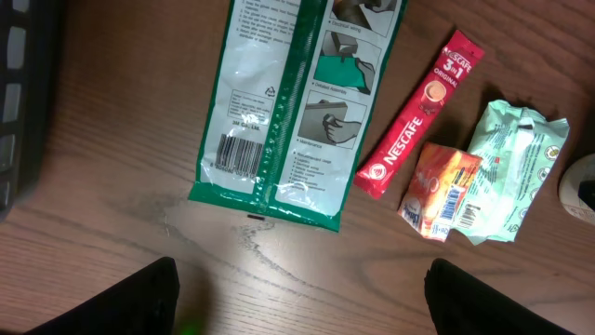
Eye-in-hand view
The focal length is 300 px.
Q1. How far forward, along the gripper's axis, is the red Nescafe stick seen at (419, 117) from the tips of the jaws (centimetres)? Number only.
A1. 18.4

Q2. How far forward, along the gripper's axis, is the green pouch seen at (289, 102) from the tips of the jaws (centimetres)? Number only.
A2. 17.4

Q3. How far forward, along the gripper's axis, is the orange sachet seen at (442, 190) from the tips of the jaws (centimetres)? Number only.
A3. 13.2

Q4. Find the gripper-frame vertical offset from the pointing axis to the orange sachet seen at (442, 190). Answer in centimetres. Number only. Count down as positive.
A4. 4.7

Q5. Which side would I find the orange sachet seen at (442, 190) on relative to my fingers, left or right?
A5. right

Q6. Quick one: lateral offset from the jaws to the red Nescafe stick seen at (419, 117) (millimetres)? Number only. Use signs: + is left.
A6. -104

